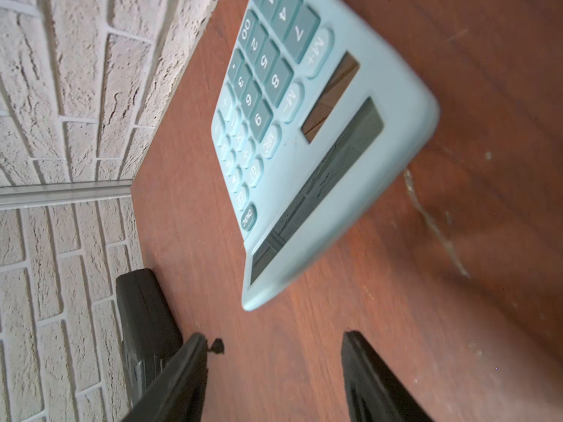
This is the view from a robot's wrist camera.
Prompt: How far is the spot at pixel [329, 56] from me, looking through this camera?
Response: 97 mm.

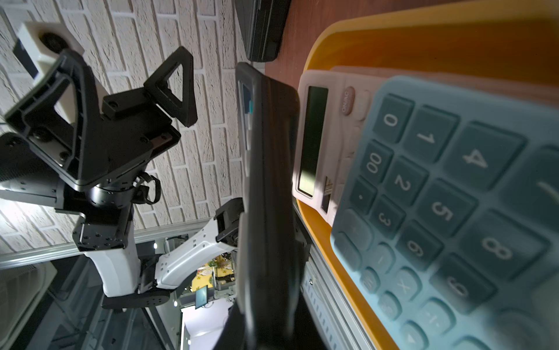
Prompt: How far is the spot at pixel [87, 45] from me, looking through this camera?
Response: 440 mm.

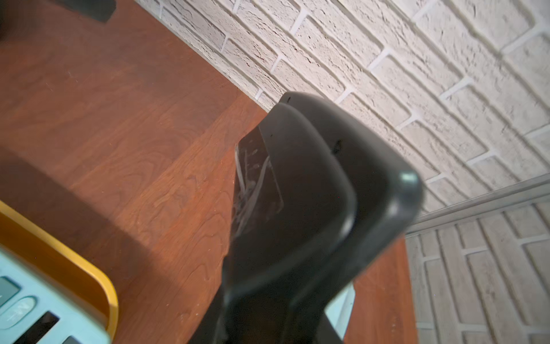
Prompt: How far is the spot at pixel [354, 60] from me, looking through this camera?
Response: 431 mm.

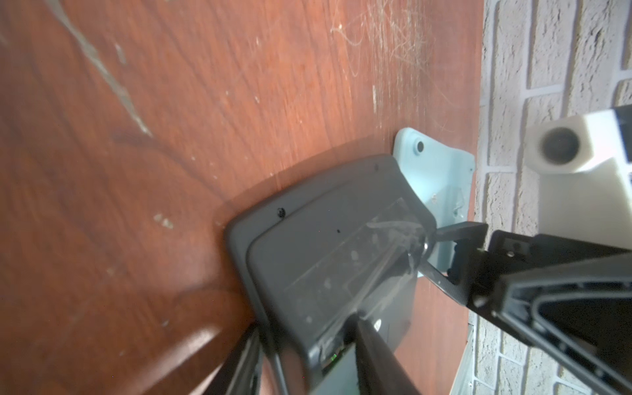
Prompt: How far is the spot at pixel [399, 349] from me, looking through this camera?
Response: 226 mm.

